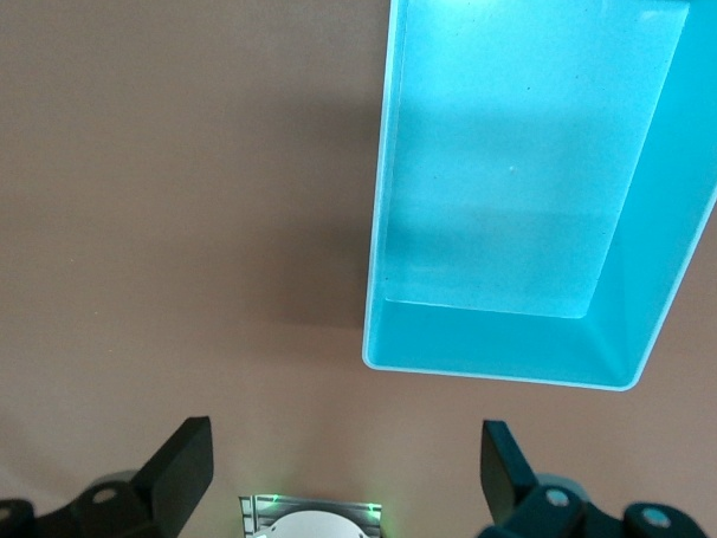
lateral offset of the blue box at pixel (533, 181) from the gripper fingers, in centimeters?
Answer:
15.2 centimeters right.
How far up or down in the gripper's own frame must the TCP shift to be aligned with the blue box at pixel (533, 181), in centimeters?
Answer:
10.6 centimeters up.
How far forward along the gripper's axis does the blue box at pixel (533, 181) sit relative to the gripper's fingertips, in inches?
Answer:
10.5 inches.
